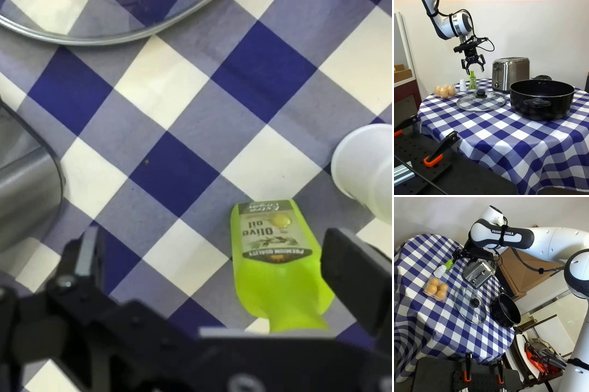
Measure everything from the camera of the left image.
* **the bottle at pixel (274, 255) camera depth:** 18.8 centimeters
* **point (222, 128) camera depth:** 25.3 centimeters
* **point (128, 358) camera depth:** 8.5 centimeters
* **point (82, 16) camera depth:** 23.8 centimeters
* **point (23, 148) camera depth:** 22.4 centimeters
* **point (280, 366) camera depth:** 9.1 centimeters
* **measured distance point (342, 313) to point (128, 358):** 23.3 centimeters
